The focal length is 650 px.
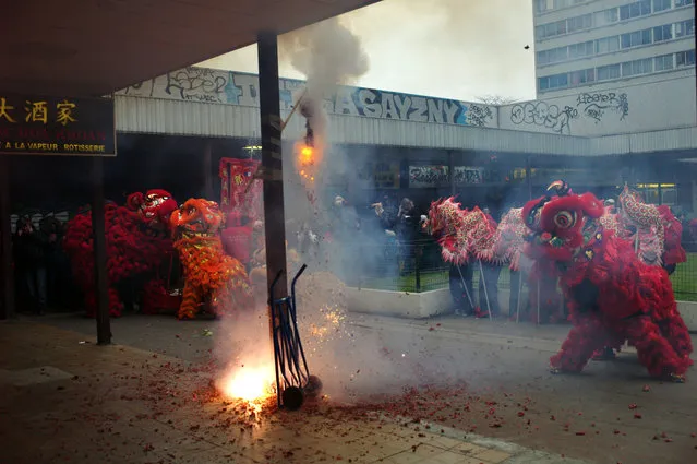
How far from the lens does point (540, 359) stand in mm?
7891

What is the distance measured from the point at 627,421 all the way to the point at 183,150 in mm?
15953

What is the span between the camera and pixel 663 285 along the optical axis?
6.77 m

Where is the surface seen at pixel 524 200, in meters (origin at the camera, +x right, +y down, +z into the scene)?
(7.24, -1.30, 26.78)

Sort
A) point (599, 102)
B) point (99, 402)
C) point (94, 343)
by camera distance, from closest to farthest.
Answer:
point (99, 402), point (94, 343), point (599, 102)

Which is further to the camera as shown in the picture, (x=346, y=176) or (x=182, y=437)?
(x=346, y=176)

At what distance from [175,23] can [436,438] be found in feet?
14.1

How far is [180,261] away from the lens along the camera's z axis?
12.5 meters

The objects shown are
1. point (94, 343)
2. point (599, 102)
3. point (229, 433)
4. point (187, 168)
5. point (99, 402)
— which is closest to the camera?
point (229, 433)

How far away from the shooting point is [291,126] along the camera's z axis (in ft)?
42.5

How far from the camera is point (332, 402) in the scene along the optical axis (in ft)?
20.0

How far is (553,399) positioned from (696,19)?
4.34 m

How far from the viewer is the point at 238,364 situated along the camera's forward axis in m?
7.18

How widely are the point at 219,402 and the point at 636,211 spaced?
675 centimetres

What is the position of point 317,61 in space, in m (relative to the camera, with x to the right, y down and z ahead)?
(-0.30, -1.66, 6.33)

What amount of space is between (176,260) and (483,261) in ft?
20.2

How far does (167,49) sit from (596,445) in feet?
18.3

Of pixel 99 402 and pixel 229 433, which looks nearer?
pixel 229 433

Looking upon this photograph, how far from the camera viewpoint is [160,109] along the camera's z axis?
15.1 meters

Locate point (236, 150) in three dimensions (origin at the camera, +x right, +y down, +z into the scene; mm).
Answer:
(-3333, -2427, 19266)

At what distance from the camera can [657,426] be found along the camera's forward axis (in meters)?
5.30

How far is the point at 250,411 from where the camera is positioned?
5.91 m

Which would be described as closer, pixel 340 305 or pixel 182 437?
pixel 182 437
